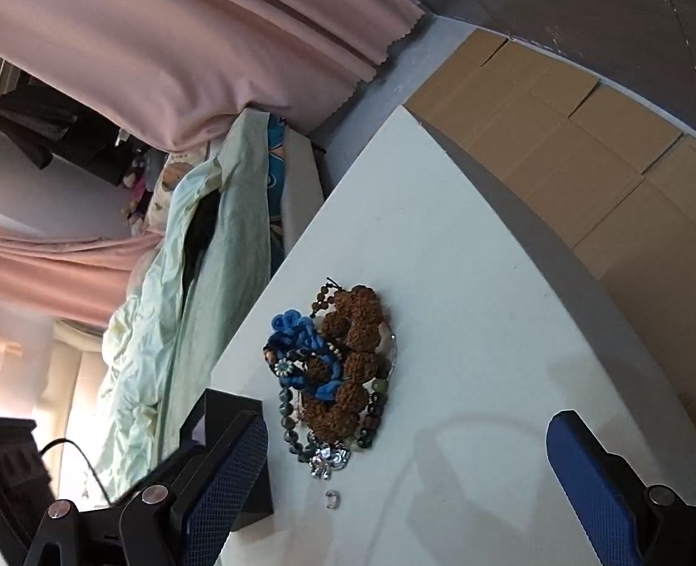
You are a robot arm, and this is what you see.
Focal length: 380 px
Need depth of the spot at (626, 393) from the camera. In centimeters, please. About 10.5 cm.
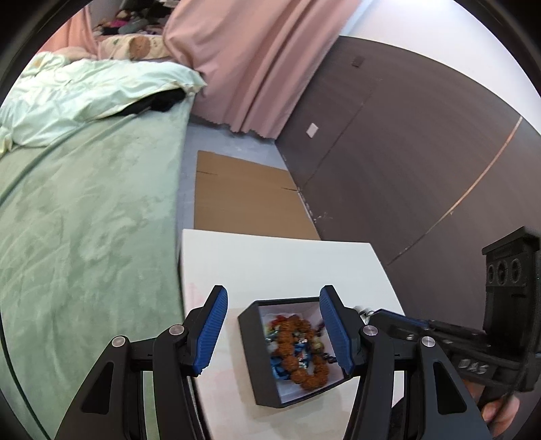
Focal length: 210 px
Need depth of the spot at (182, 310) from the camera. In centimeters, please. About 22.3 cm.
